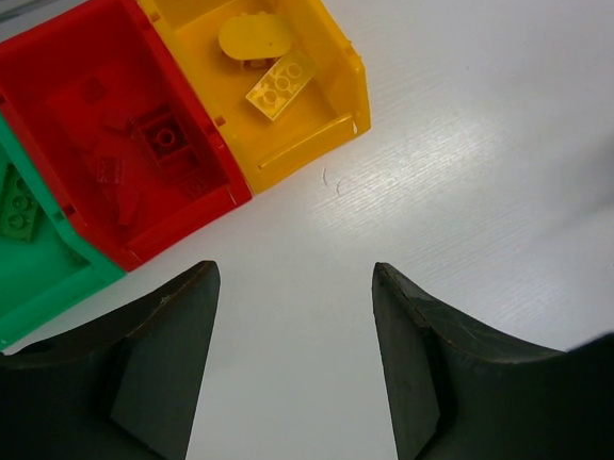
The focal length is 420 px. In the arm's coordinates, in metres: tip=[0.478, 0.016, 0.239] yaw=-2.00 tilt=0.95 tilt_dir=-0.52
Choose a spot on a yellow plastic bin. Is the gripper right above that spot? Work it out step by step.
Yellow plastic bin: pixel (190, 0)
Going straight down, the gripper lands at: (274, 258)
Error right in the picture ≈ -0.070 m
Error up in the picture ≈ 0.215 m
Picture right, in the arm's axes = (cos(yaw), sin(yaw)) = (cos(-2.00), sin(-2.00)) = (-0.416, -0.909)
Picture up, in the arm's axes = (-sin(yaw), cos(yaw)) = (0.909, -0.416)
Move = error right × picture right + error up × picture up = -0.070 × (-0.416, -0.909) + 0.215 × (0.909, -0.416) = (0.225, -0.026) m
Target = tip + move = (0.478, 0.016) + (0.225, -0.026) = (0.703, -0.010) m
Length of the move = √(0.225² + (-0.026)²) = 0.226 m
Lined up (within 0.02 m)? 0.226 ≥ 0.02, so no
